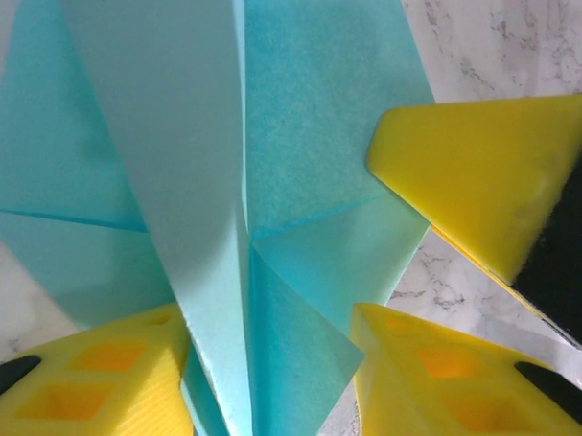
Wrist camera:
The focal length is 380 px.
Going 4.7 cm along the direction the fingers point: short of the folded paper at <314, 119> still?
no
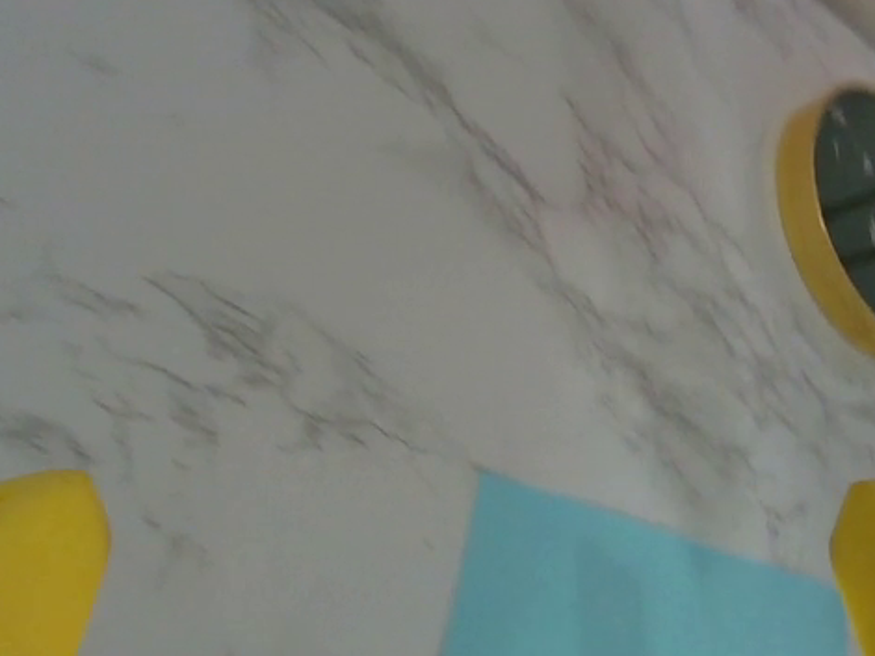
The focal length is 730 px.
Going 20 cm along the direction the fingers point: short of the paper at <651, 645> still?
no
